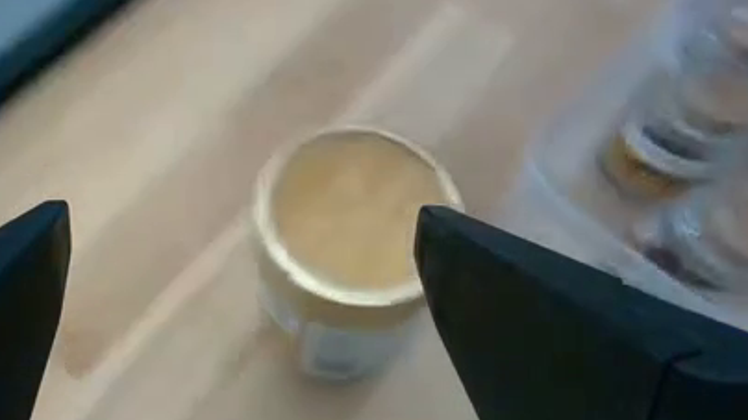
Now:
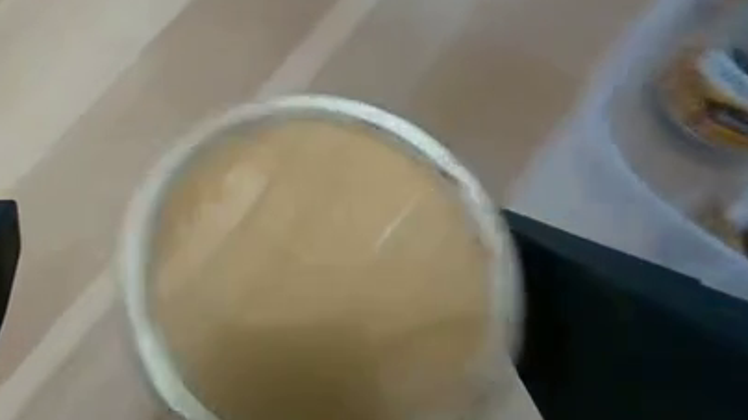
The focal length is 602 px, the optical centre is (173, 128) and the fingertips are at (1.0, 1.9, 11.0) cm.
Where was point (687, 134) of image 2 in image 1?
[623, 186]
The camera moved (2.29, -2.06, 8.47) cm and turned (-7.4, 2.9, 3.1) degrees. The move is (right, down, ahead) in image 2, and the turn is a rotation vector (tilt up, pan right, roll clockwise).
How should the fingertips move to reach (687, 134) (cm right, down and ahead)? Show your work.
Same point in image 1: (623, 186)
Lens distortion: small
Without the rotation = (623, 186) rotated by (7.4, -2.9, -3.1) degrees = (577, 85)
Parallax in x = 577 - 687 = -110 px
Pixels from centre = 577 - 173 = 404 px
Depth = (focal length · move right - pixels from centre · move ahead) / parallax = (602 · 2.29 - 404 · 8.47) / (-110) = (1378.58 - 3421.88) / (-110) = -2043.3 / (-110) = 18.6 cm
Right of the camera ≈ 16.1 cm
Down from the camera ≈ 0.2 cm
Offset = (right, down, depth) - fingertips = (16.1, 0.2, 18.6) - (1.0, 1.9, 11.0) = (15.1, -1.7, 7.6) cm
Between the fingers? no
